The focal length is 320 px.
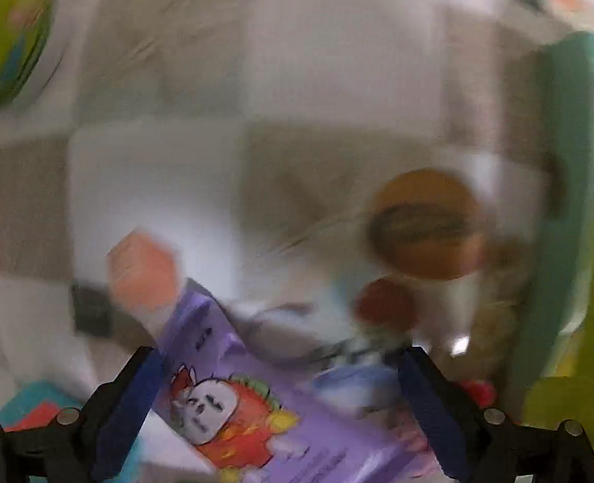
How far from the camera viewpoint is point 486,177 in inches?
3.35

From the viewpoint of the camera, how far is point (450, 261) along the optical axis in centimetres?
9.0

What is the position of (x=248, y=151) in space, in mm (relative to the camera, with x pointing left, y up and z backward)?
(13, 24, -81)

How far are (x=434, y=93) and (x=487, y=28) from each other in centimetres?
3.8

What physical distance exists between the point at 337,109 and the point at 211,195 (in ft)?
0.135

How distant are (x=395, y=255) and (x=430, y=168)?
0.027 metres

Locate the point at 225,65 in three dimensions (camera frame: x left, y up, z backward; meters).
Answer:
(0.019, 0.048, -0.076)

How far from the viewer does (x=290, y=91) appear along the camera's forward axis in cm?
7.9

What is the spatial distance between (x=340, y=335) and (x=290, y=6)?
0.323 feet

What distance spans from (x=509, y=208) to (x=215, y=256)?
0.307 ft

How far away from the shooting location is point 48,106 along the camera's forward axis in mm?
73

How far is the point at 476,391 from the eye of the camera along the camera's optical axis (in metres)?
0.099

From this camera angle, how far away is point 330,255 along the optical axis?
8.8cm

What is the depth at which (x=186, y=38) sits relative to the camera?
0.074 metres

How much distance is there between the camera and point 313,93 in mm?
79

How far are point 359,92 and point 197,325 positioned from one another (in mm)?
82

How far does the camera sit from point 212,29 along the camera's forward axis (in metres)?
0.073

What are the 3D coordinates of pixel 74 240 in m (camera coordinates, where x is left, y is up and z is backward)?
(0.070, 0.001, -0.083)
